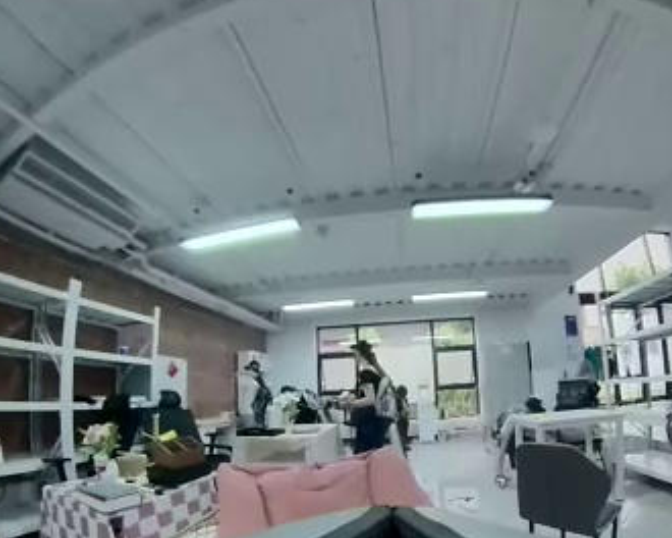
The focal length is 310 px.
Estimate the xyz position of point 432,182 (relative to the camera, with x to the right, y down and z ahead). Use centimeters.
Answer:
(83.5, -79.9, 273.6)

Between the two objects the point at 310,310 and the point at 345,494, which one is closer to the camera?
the point at 345,494

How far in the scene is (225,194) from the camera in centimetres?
291.4

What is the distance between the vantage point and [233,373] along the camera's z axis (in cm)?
504.5

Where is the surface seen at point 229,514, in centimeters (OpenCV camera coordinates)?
(-30.4, 60.3, 62.2)

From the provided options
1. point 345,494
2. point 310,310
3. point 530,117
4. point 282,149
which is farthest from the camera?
point 310,310

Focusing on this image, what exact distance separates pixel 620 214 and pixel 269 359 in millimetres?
5418

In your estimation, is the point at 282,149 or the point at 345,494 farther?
the point at 282,149

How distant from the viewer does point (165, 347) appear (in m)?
3.781

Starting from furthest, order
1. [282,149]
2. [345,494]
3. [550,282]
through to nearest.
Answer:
1. [550,282]
2. [282,149]
3. [345,494]

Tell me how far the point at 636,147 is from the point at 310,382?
506.9 cm

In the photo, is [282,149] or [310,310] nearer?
[282,149]

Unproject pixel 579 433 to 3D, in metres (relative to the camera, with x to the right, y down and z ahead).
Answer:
(2.693, 1.687, 2.430)

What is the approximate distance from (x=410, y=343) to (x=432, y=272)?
1202mm

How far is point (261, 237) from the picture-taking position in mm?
3735

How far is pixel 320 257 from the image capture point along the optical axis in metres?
4.317

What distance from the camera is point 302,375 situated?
4.941 meters

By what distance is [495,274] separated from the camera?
14.071 feet

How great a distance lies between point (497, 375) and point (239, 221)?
13.968ft

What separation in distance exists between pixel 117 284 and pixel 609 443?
5640mm

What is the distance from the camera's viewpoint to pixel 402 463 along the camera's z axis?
0.872 meters

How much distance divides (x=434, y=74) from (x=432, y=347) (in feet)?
12.713

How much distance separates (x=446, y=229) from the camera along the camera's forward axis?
3526 millimetres
